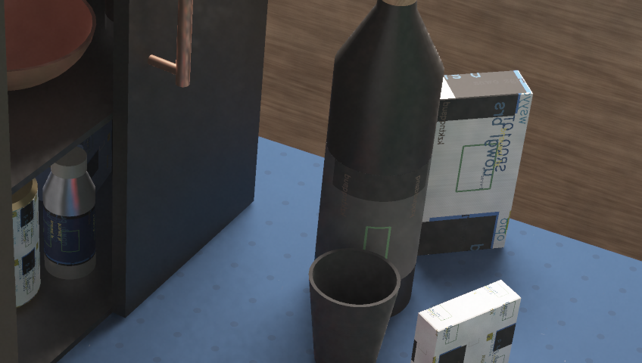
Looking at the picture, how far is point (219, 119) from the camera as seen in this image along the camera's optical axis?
4.547ft

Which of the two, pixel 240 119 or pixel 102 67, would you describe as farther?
pixel 240 119

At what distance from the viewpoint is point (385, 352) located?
136.0cm

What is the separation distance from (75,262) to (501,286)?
36.3 cm

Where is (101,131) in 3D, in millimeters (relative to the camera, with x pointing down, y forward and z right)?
(-45, 1470, -199)

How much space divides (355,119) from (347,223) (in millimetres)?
102

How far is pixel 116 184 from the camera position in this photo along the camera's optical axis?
1288mm

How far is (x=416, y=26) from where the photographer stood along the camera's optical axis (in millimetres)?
1253

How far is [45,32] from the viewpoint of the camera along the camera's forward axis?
1.320 meters

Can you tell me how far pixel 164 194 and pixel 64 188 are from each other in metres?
0.083

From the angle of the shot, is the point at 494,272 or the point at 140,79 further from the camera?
the point at 494,272

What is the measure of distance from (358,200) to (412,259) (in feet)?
0.303

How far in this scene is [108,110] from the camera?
125.4 centimetres

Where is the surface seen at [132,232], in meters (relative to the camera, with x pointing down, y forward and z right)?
(0.042, 1.319, -0.154)

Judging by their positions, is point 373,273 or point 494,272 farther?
point 494,272

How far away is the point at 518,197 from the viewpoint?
1.848 meters

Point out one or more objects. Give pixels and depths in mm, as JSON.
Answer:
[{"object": "box", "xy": [475, 162], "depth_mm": 1419}]

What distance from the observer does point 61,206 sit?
1.347m
